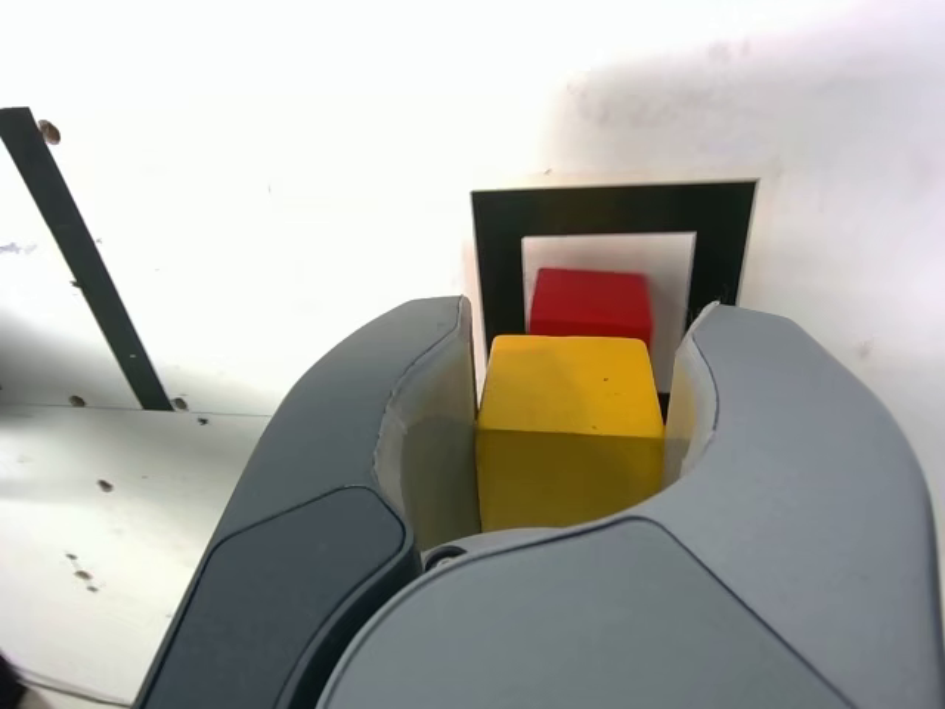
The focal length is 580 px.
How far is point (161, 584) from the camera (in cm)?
40.0
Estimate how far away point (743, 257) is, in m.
0.205
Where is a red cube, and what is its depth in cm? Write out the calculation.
Location: (592, 303)
Endpoints: (533, 298), (650, 311)
Size in pixels = sqrt((650 - 533)**2 + (311 - 298)**2) = 118 px
Physical size ~ 4.0 cm
Depth = focal length * physical size / size in pixels = 580 * 4.0 / 118 = 19.7 cm
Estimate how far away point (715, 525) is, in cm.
6.1
